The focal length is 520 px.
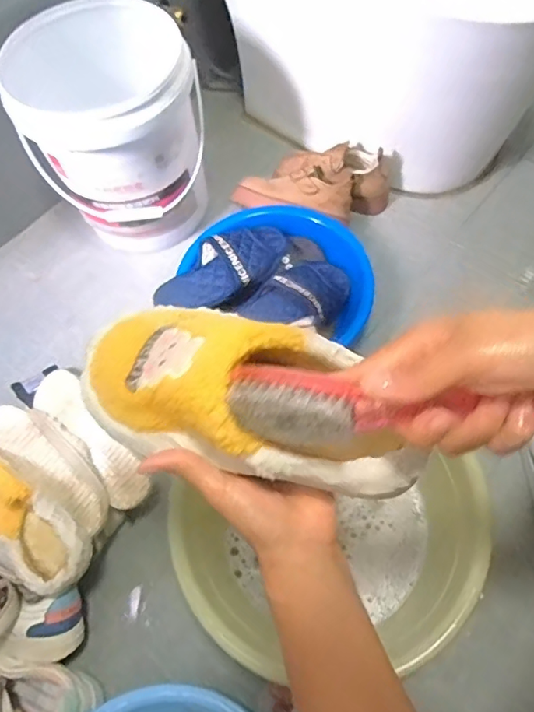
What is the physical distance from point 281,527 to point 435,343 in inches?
6.12

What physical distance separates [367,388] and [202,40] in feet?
3.677

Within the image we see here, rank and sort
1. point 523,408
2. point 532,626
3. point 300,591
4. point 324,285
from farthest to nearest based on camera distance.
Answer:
1. point 324,285
2. point 532,626
3. point 300,591
4. point 523,408

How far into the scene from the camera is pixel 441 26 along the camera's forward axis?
765 mm

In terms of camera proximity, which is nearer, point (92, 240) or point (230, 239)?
point (230, 239)

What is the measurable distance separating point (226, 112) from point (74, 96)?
0.451 m

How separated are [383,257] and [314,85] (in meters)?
0.364

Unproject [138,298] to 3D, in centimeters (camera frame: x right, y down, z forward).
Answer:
(-24.7, -11.2, 99.8)

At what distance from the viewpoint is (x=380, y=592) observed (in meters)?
0.729

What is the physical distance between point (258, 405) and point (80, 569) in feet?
1.692

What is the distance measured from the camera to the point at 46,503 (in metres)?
0.668

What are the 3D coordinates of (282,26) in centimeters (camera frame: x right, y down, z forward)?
(3.0, -61.1, 93.6)

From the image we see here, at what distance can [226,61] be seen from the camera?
1.143 metres

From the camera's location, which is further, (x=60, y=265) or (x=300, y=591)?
(x=60, y=265)

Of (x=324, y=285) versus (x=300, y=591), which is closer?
(x=300, y=591)

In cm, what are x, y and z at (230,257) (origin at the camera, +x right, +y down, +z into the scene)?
(-6.3, -17.1, 89.2)

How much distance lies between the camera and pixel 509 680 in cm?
67.9

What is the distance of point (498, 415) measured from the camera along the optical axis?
0.265 meters

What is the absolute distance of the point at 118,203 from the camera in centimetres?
90.5

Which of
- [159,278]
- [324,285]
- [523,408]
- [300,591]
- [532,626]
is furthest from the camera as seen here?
[159,278]

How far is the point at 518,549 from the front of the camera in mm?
746

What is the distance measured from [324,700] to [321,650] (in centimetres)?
2.4

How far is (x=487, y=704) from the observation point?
2.178 ft
